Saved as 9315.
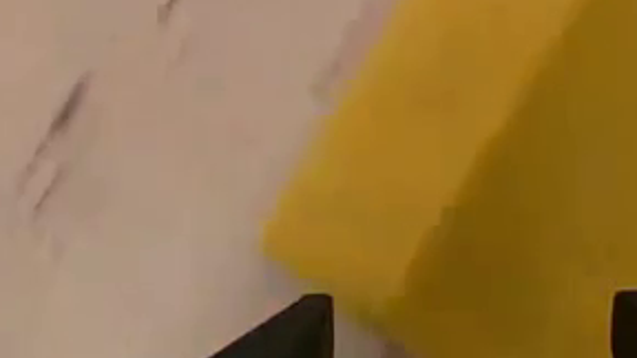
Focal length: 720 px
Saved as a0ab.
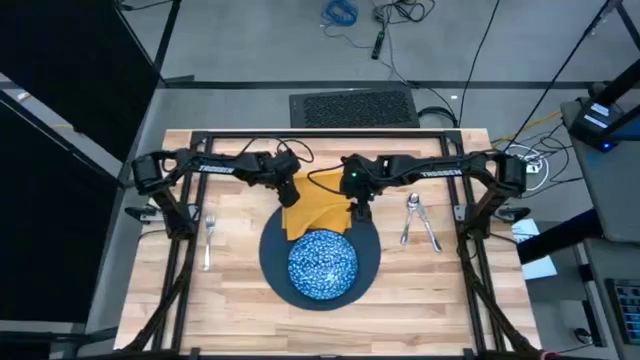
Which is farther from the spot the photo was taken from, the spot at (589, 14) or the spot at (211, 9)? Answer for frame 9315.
the spot at (211, 9)
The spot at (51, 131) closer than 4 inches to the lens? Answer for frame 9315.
nope
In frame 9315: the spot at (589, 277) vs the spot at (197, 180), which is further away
the spot at (197, 180)
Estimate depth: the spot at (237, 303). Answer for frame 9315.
5.3 inches
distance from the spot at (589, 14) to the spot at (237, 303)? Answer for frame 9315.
3.2 inches
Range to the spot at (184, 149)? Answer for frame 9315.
5.5 inches
